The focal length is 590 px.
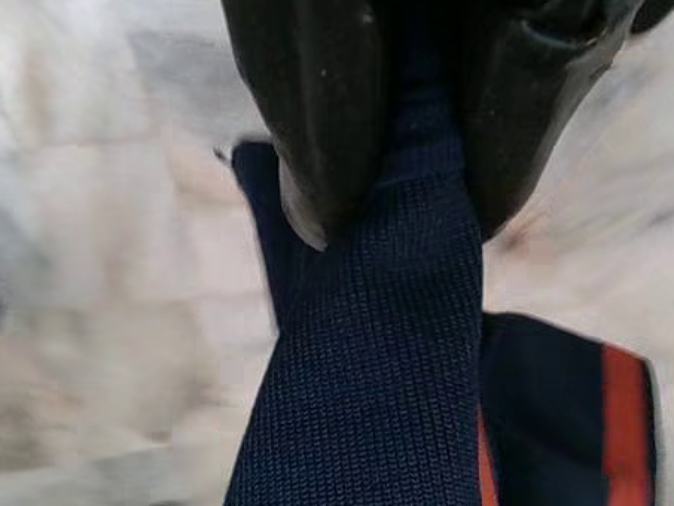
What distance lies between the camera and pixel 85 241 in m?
0.879

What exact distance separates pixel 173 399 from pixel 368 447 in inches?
39.34

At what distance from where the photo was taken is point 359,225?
2.94 inches

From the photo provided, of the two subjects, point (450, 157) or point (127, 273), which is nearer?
point (450, 157)

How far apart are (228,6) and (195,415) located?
102.7cm

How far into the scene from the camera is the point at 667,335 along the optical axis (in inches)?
35.64

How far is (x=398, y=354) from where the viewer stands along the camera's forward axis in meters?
0.072

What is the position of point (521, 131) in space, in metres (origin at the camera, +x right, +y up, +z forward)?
(0.022, 0.014, 0.070)

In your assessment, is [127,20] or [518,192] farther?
[127,20]

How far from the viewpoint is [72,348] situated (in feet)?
3.178

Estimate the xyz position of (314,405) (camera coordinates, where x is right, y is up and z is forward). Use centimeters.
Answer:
(-0.3, -1.9, 7.3)

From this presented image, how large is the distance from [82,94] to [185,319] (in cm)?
34.9

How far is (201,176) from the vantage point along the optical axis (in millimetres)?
820

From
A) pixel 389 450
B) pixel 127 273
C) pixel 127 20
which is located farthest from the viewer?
pixel 127 273

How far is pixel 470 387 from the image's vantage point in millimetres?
73

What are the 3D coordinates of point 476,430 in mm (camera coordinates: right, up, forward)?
(18, -22, 73)

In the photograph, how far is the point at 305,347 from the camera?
0.247 feet

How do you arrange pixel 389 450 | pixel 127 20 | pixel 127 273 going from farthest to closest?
pixel 127 273, pixel 127 20, pixel 389 450

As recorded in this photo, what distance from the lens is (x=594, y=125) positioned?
79.4 centimetres

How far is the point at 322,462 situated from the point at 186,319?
2.908ft

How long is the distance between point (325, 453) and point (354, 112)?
0.132 ft

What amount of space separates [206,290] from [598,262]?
585mm
